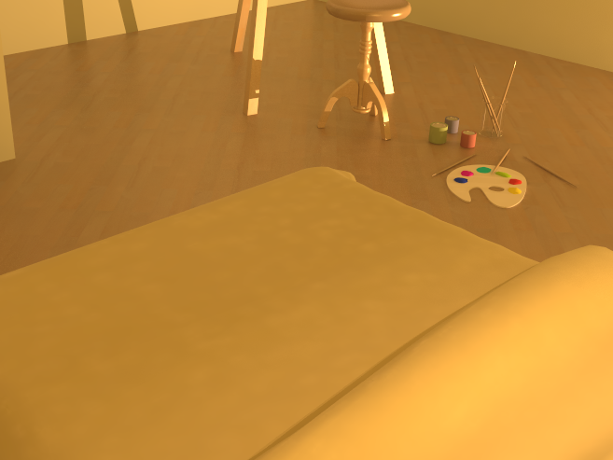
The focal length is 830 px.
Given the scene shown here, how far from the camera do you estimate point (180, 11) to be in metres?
5.18

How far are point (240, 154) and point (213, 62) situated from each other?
4.33 feet

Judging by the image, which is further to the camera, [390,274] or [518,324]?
[390,274]

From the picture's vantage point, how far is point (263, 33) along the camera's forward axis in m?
3.66

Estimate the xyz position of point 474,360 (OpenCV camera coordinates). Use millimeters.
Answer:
(269, 209, 1370)

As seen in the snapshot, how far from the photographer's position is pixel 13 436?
1.25 metres

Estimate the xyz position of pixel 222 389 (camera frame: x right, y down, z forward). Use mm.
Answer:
(-137, 258, 1351)

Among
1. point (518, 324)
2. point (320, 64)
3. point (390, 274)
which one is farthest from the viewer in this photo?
point (320, 64)

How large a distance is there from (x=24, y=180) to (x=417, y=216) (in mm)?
1715

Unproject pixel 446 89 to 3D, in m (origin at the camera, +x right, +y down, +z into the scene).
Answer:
(0.70, -0.71, 4.16)

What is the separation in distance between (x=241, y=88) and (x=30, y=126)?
107 cm

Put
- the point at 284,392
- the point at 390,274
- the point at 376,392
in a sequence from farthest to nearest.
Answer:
1. the point at 390,274
2. the point at 284,392
3. the point at 376,392

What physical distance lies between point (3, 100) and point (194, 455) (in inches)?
89.1

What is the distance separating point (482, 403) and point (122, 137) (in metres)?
2.44

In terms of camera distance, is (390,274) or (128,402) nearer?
(128,402)

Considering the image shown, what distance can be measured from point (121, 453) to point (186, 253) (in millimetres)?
595

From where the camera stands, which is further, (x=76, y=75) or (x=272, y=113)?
(x=76, y=75)

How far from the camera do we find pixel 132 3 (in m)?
4.91

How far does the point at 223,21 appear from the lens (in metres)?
5.27

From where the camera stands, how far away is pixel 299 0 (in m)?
5.86

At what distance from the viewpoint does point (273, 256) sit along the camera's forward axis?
1.75 metres

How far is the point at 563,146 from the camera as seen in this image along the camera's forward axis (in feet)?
11.5

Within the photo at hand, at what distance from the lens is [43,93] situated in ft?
12.8
